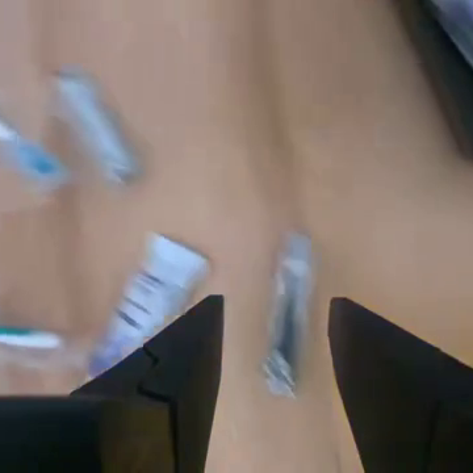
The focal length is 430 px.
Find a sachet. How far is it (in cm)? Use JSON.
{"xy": [285, 313], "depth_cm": 21.7}
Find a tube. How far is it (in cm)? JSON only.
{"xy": [143, 305], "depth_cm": 21.9}
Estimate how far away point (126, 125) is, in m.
0.24
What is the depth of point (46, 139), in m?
0.25
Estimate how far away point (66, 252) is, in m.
0.25
